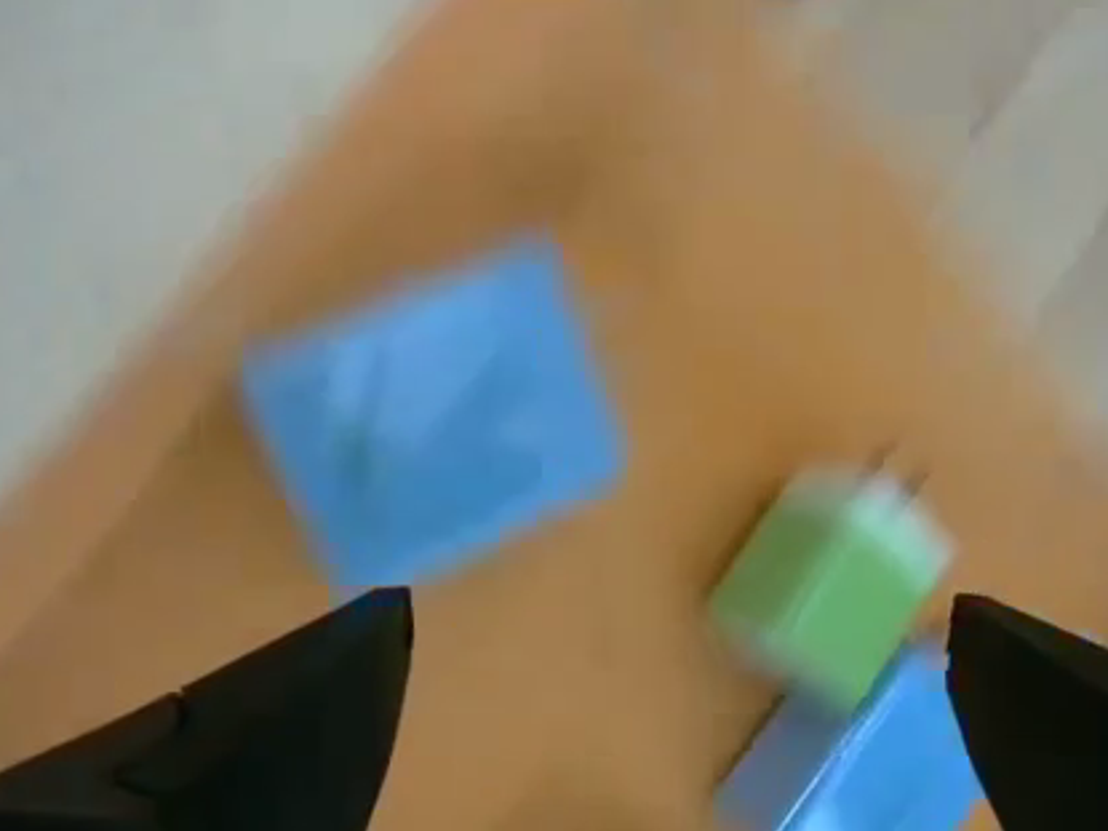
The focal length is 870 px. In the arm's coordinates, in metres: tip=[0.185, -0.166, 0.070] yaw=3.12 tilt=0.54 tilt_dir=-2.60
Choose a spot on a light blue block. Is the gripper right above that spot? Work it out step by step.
Light blue block: at (433, 418)
Where the gripper would land: (468, 544)
Gap right in the picture ≈ -0.016 m
Gap up in the picture ≈ 0.027 m
Picture right, in the arm's axes = (cos(yaw), sin(yaw)) = (cos(3.12), sin(3.12)) = (-1.000, 0.022)
Picture up, in the arm's axes = (-sin(yaw), cos(yaw)) = (-0.022, -1.000)
Move = gap right * picture right + gap up * picture up = -0.016 * (-1.000, 0.022) + 0.027 * (-0.022, -1.000) = (0.015, -0.027) m
Target = tip + move = (0.185, -0.166) + (0.015, -0.027) = (0.200, -0.193) m
Length of the move = sqrt(0.015^2 + (-0.027)^2) = 0.031 m
Lined up (within 0.02 m)? 0.031 >= 0.02, so no
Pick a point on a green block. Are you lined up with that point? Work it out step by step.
Green block: at (842, 559)
Where the gripper would land: (468, 544)
Gap right in the picture ≈ 0.070 m
Gap up in the picture ≈ -0.003 m
Picture right, in the arm's axes = (cos(yaw), sin(yaw)) = (cos(3.12), sin(3.12)) = (-1.000, 0.022)
Picture up, in the arm's axes = (-sin(yaw), cos(yaw)) = (-0.022, -1.000)
Move = gap right * picture right + gap up * picture up = 0.070 * (-1.000, 0.022) + (-0.003) * (-0.022, -1.000) = (-0.070, 0.005) m
Target = tip + move = (0.185, -0.166) + (-0.070, 0.005) = (0.115, -0.161) m
Length of the move = sqrt((-0.070)^2 + 0.005^2) = 0.070 m
Lined up (within 0.02 m)? 0.070 >= 0.02, so no
